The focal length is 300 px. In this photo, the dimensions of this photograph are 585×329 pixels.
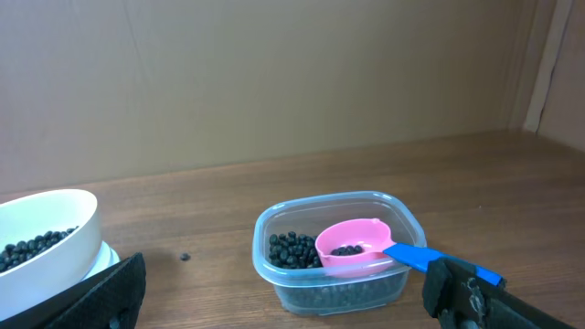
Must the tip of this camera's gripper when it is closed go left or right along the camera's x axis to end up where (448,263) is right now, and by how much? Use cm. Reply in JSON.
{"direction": "right", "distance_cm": 4.7}

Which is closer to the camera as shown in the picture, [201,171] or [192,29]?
[192,29]

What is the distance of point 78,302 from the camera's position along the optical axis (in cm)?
6.5

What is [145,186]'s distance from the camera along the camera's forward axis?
0.59m

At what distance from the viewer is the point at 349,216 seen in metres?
0.34

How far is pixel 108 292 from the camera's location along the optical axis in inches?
2.95

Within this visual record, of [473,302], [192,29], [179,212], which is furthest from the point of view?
[192,29]

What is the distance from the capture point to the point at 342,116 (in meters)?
0.61

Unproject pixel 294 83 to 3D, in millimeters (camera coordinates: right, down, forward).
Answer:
(10, -155, 575)

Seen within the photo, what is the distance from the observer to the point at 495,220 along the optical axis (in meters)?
0.38

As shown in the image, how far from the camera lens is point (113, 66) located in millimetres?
543

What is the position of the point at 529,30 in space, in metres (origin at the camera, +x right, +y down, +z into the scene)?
(0.456, -0.253, 0.556)

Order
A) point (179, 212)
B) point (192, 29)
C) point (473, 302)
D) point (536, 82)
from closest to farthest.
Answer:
point (473, 302), point (179, 212), point (192, 29), point (536, 82)

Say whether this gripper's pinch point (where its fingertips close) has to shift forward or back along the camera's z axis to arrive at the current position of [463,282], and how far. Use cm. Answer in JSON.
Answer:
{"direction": "back", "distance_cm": 1.7}

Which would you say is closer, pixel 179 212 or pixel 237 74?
pixel 179 212

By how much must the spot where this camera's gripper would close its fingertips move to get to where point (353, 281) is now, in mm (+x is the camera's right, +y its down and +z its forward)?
(52, 61, 146)

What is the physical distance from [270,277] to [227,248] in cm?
15.9

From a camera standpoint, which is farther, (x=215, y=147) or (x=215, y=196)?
(x=215, y=147)

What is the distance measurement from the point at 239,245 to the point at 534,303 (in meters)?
0.32

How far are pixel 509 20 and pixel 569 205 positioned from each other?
360 mm

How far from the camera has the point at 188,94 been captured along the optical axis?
57.2 centimetres

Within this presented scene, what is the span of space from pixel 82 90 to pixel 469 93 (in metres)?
0.76

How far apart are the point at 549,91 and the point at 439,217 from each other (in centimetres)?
42.6

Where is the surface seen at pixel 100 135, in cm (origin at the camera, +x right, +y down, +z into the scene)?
(-38.5, -5.7, 59.9)

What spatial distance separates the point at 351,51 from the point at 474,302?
0.54 m

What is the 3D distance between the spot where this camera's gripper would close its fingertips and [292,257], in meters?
0.22

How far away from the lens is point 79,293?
67 millimetres
